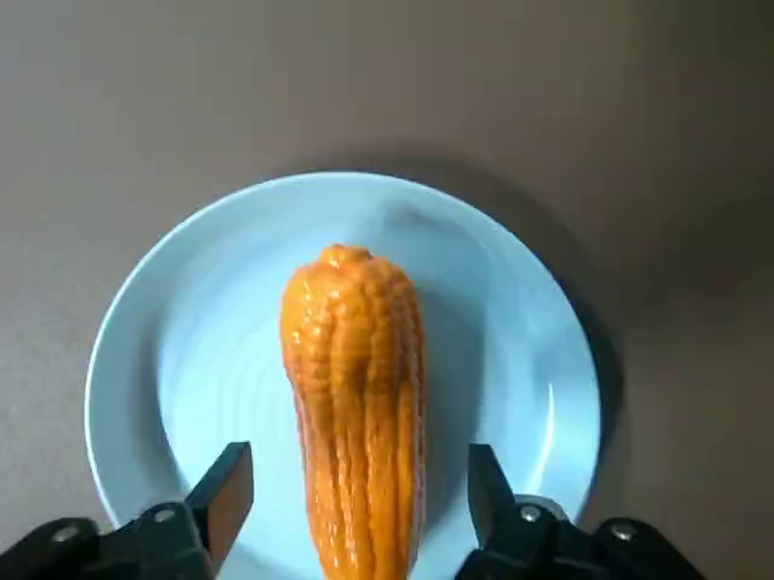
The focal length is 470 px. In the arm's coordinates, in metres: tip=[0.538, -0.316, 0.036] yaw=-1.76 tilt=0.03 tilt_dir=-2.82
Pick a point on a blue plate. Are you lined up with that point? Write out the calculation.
Blue plate: pixel (186, 375)
Spot straight below the gripper: (362, 455)
Error right in the picture ≈ -0.068 m
Error up in the picture ≈ 0.020 m
Picture right, in the arm's axes = (cos(yaw), sin(yaw)) = (cos(-1.76), sin(-1.76)) = (-0.188, -0.982)
Picture up, in the arm's axes = (-sin(yaw), cos(yaw)) = (0.982, -0.188)
Move = error right × picture right + error up × picture up = -0.068 × (-0.188, -0.982) + 0.020 × (0.982, -0.188) = (0.032, 0.063) m
Target = tip + move = (0.538, -0.316) + (0.032, 0.063) = (0.570, -0.253) m
Distance to move = √(0.032² + 0.063²) = 0.071 m
Lined up (within 0.02 m)? 0.071 ≥ 0.02, so no
